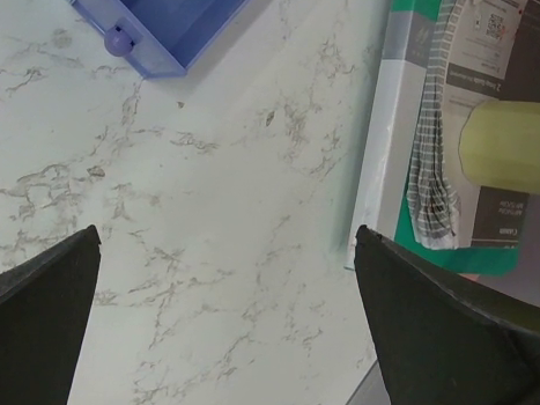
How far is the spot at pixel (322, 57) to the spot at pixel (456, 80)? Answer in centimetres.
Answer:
12.7 centimeters
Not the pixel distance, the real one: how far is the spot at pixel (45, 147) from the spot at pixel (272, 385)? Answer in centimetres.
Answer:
29.9 centimeters
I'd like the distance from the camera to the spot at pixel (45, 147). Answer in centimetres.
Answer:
30.1 centimeters
